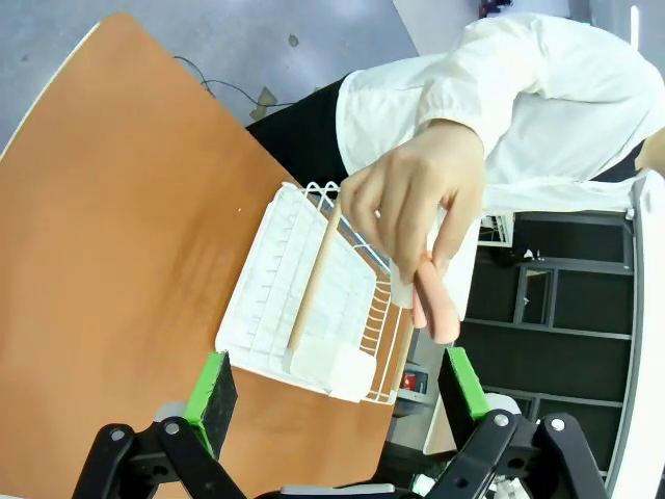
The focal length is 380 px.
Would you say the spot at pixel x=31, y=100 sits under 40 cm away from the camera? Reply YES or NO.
NO.

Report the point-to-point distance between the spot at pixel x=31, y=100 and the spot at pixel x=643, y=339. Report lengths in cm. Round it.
549

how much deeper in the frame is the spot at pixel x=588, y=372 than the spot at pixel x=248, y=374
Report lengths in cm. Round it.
315

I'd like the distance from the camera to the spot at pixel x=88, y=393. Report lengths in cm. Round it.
36

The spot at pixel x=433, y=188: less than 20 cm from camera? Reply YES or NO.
NO.

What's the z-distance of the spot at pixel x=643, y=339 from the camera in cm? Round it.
331

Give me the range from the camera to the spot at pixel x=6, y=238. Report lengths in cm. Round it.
28

